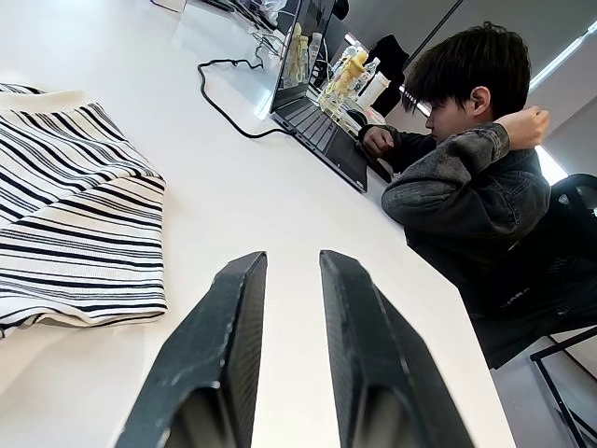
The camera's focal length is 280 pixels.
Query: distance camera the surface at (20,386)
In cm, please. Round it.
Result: 12
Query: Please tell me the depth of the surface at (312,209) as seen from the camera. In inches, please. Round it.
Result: 15
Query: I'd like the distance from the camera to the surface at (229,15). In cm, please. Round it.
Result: 88
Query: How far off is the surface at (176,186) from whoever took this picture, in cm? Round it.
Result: 25
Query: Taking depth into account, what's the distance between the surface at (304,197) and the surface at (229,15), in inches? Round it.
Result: 33
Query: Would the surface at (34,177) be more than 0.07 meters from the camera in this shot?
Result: yes
